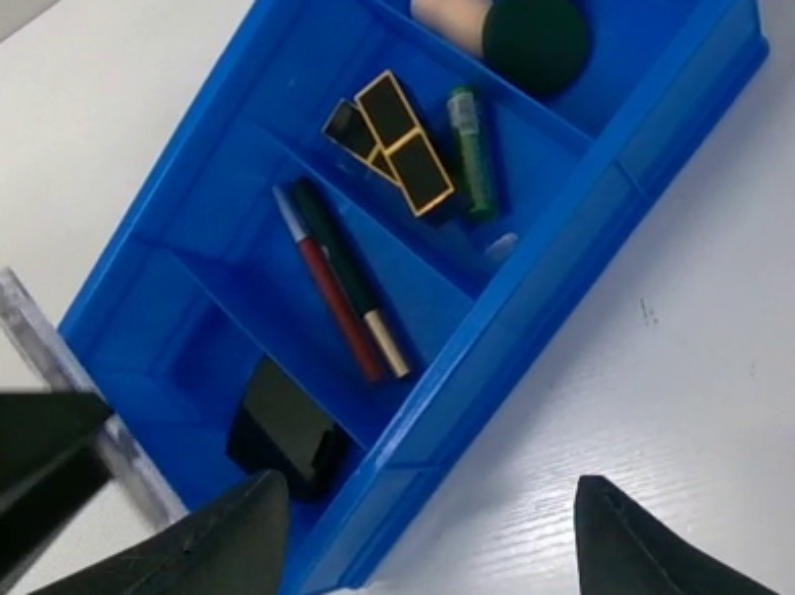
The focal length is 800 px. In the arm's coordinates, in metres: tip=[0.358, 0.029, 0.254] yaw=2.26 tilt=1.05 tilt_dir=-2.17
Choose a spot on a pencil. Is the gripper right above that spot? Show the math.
Pencil: pixel (352, 332)
Spot straight below the gripper: (681, 485)
Gap right in the picture ~ -0.162 m
Gap up in the picture ~ 0.079 m
Picture right, in the arm's axes = (cos(yaw), sin(yaw)) = (cos(2.26), sin(2.26)) = (-0.636, 0.772)
Picture up, in the arm's axes = (-sin(yaw), cos(yaw)) = (-0.772, -0.636)
Move = gap right * picture right + gap up * picture up = -0.162 * (-0.636, 0.772) + 0.079 * (-0.772, -0.636) = (0.042, -0.175) m
Target = tip + move = (0.358, 0.029) + (0.042, -0.175) = (0.400, -0.146) m
Length of the move = sqrt(0.042**2 + (-0.175)**2) = 0.180 m
Lined up (within 0.02 m)? 0.180 >= 0.02, so no
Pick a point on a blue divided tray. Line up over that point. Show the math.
Blue divided tray: pixel (171, 256)
Spot straight below the gripper: (681, 485)
Gap right in the picture ~ -0.252 m
Gap up in the picture ~ 0.121 m
Picture right, in the arm's axes = (cos(yaw), sin(yaw)) = (cos(2.26), sin(2.26)) = (-0.636, 0.772)
Picture up, in the arm's axes = (-sin(yaw), cos(yaw)) = (-0.772, -0.636)
Move = gap right * picture right + gap up * picture up = -0.252 * (-0.636, 0.772) + 0.121 * (-0.772, -0.636) = (0.067, -0.271) m
Target = tip + move = (0.358, 0.029) + (0.067, -0.271) = (0.425, -0.242) m
Length of the move = sqrt(0.067**2 + (-0.271)**2) = 0.279 m
Lined up already (within 0.02 m)? 0.279 >= 0.02, so no
